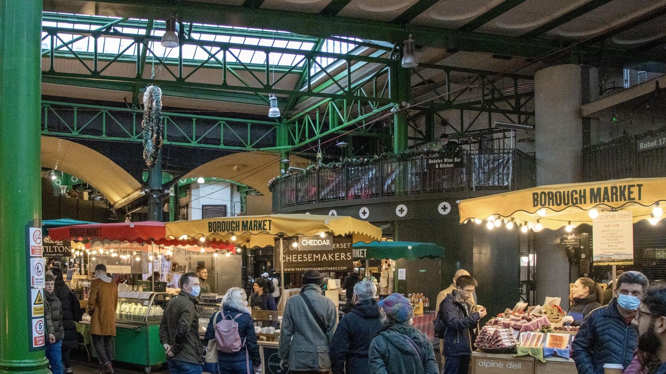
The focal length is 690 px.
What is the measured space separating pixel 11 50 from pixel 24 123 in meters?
0.75

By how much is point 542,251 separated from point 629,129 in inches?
168

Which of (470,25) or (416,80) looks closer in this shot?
(470,25)

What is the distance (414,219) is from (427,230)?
17.9 inches

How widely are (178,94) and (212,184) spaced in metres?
12.8

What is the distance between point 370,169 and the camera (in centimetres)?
1944

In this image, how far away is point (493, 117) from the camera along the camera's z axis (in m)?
23.5

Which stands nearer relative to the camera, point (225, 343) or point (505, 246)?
point (225, 343)

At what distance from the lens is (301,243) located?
1054 centimetres

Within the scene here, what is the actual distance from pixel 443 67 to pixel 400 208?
163 inches

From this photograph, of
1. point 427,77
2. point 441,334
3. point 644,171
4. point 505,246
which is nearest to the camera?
point 441,334

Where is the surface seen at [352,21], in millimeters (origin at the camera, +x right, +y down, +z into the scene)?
(434, -3756, 15711)

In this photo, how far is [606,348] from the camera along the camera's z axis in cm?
536

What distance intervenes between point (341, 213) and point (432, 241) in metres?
3.06

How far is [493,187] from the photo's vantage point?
17654 mm

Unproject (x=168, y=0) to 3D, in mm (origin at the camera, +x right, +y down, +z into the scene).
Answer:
(-3457, -3926, 14529)

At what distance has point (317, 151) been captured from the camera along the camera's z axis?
29933mm

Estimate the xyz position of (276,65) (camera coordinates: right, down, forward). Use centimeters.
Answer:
(-213, -459, 2601)

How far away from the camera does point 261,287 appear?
527 inches

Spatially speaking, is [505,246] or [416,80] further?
[416,80]

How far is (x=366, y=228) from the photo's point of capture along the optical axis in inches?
442

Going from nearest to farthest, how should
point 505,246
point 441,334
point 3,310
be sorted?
point 3,310 < point 441,334 < point 505,246

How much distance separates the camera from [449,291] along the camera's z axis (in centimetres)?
1179
